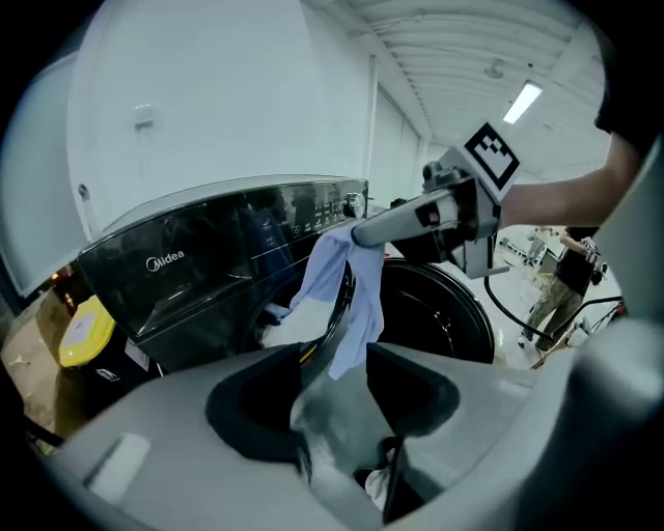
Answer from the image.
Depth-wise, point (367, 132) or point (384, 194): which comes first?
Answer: Point (367, 132).
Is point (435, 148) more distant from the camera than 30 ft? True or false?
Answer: False.
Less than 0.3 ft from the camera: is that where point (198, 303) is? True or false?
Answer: False.
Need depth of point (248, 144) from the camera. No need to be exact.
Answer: 2 ft.
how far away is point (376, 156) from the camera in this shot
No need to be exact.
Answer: 7 ft.
